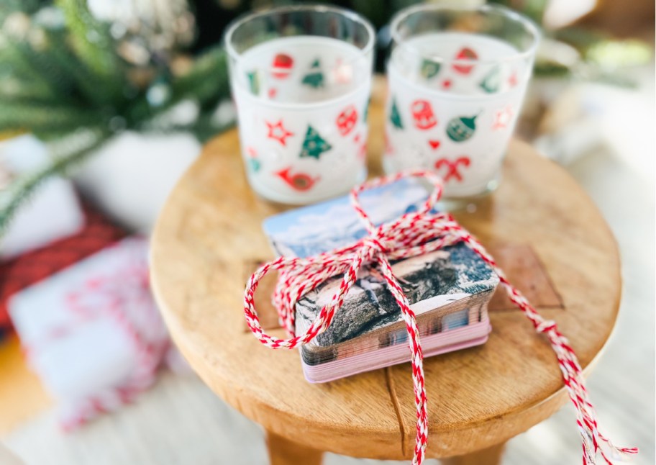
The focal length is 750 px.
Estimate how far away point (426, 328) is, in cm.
34.0
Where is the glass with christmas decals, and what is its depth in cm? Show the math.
Pixel: (301, 99)
Opposite edges: (298, 6), (306, 203)
Span in pixels = √((306 - 298)² + (203 - 6)²) = 197 px
True span ≈ 10.8 cm
Depth = focal length × true span / span in pixels = 750 × 10.8 / 197 = 41.1 cm
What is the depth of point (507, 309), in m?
0.37
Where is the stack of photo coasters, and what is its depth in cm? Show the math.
Pixel: (369, 300)
Opposite edges: (263, 227), (488, 332)
Span in pixels = √((488 - 263)² + (332 - 227)²) = 248 px
True span ≈ 11.4 cm
Depth = focal length × true span / span in pixels = 750 × 11.4 / 248 = 34.5 cm
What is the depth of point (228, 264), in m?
0.40
